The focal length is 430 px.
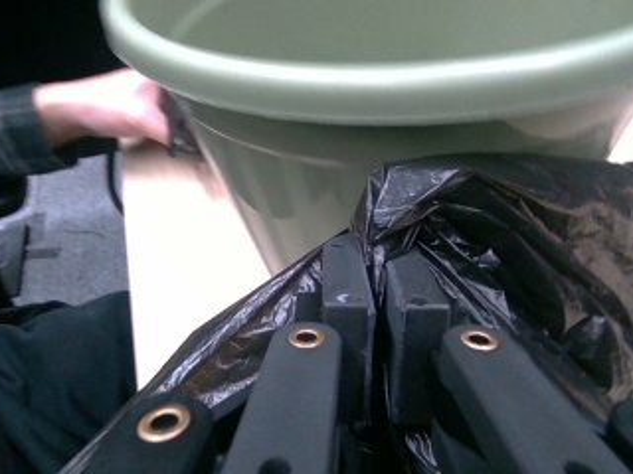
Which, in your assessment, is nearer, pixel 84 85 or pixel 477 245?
pixel 477 245

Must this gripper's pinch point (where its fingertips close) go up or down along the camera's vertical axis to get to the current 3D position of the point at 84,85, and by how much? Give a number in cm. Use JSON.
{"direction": "up", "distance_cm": 14.0}

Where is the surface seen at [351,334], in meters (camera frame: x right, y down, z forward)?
(0.006, 0.018, 0.080)

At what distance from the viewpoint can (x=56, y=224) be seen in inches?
54.33

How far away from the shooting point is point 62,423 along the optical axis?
340 millimetres

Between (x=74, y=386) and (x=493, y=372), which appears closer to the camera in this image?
(x=493, y=372)

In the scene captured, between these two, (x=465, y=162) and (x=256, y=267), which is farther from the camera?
(x=256, y=267)

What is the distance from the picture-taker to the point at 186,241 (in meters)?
0.34

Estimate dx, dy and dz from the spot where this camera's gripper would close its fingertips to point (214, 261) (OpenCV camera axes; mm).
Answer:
(-86, 12, 208)

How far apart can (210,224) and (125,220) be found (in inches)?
3.04

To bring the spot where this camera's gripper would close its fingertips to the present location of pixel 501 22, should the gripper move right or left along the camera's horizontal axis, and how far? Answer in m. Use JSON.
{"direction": "right", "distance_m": 0.093}

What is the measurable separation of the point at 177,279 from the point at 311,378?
0.888ft

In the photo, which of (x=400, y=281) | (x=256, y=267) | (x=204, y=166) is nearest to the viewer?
(x=400, y=281)

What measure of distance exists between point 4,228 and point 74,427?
1300 mm

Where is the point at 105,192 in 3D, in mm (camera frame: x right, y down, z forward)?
(-709, -150, 1456)

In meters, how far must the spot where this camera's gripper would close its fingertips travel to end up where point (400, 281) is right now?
0.03

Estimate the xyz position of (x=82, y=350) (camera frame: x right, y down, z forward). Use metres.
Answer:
(-0.200, 0.097, 0.368)

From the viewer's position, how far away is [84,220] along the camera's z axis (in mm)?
1380

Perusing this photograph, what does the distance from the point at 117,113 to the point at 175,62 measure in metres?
0.30

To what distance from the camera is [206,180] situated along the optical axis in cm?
38.5

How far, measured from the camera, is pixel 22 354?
369mm

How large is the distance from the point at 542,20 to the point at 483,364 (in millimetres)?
225

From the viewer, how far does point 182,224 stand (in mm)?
351

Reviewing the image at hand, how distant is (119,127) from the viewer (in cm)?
37.8

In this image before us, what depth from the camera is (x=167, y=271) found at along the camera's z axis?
0.32m

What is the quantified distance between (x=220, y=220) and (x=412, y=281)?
28.3 cm

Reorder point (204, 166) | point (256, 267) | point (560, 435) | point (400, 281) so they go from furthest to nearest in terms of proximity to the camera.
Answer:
point (204, 166) → point (256, 267) → point (400, 281) → point (560, 435)
